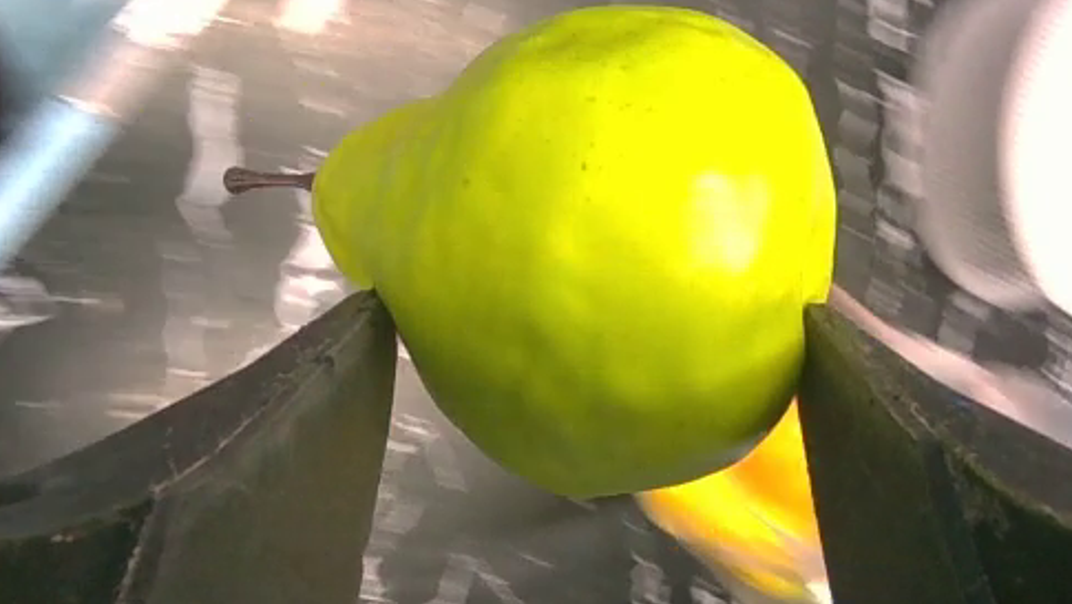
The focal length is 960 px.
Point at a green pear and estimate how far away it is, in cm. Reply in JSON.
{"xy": [595, 237], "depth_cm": 11.4}
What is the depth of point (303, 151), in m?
0.364
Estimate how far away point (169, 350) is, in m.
0.346
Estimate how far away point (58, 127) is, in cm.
24.8
